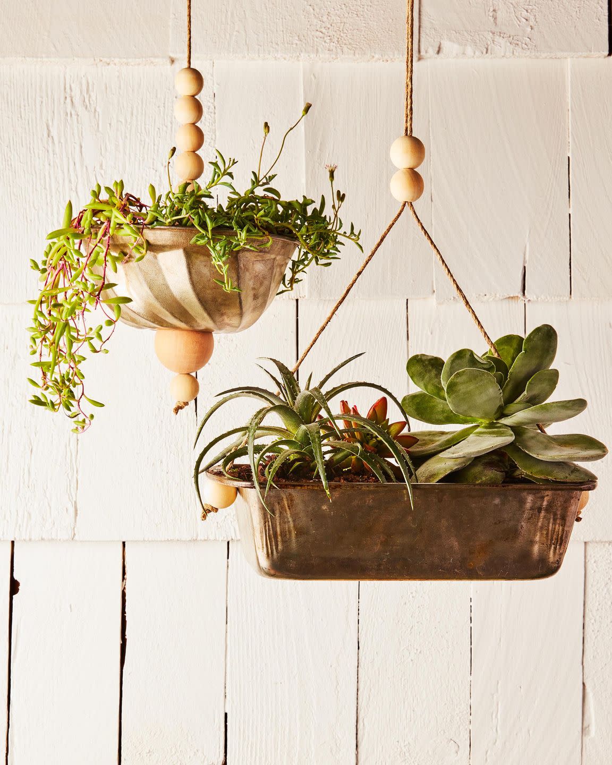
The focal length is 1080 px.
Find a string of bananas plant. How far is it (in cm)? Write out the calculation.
Position in the image: (129, 215)
Edges: (28, 330), (333, 168)
Span in pixels = √((333 − 28)² + (330 − 168)²) = 345 px
Physical span ≈ 23.7 cm
Depth = focal length × physical span ÷ span in pixels = 1080 × 23.7 ÷ 345 = 74.2 cm
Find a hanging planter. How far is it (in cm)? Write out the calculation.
Position in the image: (408, 474)
Edges: (201, 495), (604, 453)
Span in pixels = √((604 − 201)² + (495 − 453)²) = 405 px
Physical span ≈ 26.2 cm
Depth = focal length × physical span ÷ span in pixels = 1080 × 26.2 ÷ 405 = 69.9 cm
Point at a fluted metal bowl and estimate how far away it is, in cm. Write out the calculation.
Position in the image: (194, 282)
Edges: (106, 293), (281, 279)
Span in pixels = √((281 − 106)² + (293 − 279)²) = 176 px
Physical span ≈ 12.0 cm
Depth = focal length × physical span ÷ span in pixels = 1080 × 12.0 ÷ 176 = 73.6 cm
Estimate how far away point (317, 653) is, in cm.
102.8
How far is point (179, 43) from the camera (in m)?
1.01
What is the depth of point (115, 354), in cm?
103.1
